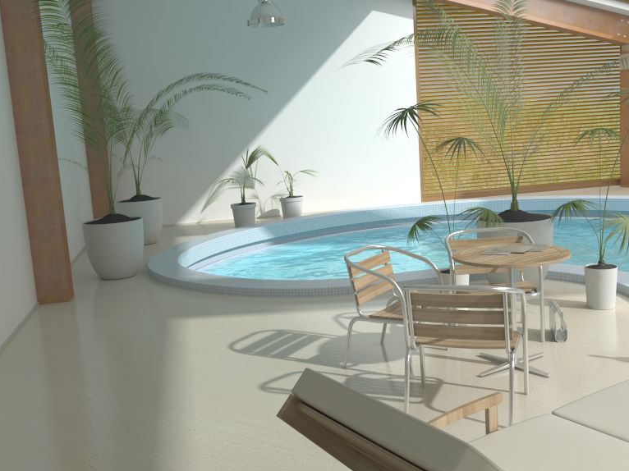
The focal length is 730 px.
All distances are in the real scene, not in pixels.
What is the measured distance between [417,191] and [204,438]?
32.6 ft

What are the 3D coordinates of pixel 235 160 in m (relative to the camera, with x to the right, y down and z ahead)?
(-1.36, -1.29, 12.56)

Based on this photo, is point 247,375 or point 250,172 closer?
point 247,375

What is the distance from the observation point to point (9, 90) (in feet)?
22.3

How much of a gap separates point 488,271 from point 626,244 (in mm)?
5139

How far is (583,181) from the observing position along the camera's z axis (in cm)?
1402

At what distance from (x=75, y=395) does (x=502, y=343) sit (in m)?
2.61

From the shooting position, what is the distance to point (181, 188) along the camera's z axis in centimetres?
1246

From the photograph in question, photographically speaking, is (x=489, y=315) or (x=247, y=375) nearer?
(x=489, y=315)

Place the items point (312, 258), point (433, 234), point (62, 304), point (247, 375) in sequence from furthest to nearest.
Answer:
point (433, 234)
point (312, 258)
point (62, 304)
point (247, 375)

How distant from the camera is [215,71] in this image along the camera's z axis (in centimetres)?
1230

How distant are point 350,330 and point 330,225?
7346 mm

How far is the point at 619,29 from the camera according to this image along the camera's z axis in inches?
518

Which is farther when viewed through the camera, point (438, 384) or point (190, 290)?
point (190, 290)

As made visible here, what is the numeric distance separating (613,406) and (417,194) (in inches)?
417

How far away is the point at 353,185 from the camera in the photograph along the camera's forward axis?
1299cm

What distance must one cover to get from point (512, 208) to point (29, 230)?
452 cm

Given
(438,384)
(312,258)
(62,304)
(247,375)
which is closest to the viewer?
(438,384)

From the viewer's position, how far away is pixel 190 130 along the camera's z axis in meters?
12.4

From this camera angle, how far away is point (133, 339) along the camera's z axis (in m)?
5.71

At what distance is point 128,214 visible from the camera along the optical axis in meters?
10.3

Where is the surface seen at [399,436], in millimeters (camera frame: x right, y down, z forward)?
(203, 478, 1730)

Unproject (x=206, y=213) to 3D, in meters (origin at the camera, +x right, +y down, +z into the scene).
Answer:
(-1.86, -0.38, 12.59)
